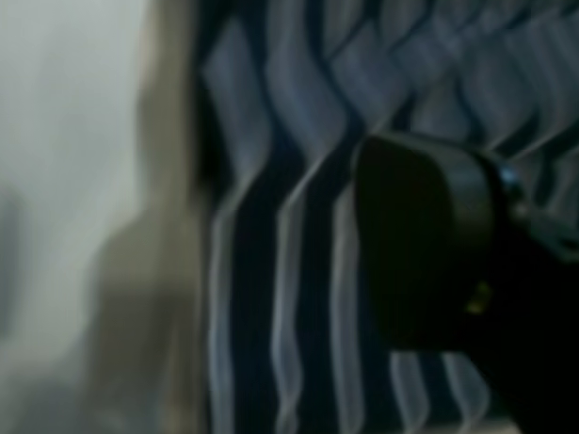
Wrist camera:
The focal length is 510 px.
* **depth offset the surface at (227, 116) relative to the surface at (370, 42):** -28 mm.
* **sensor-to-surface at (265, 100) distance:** 179 mm.
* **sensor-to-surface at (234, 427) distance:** 188 mm.
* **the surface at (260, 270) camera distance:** 184 mm.
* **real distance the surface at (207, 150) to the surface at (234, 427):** 100 mm.
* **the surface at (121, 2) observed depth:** 153 mm.
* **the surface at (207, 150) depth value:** 170 mm.
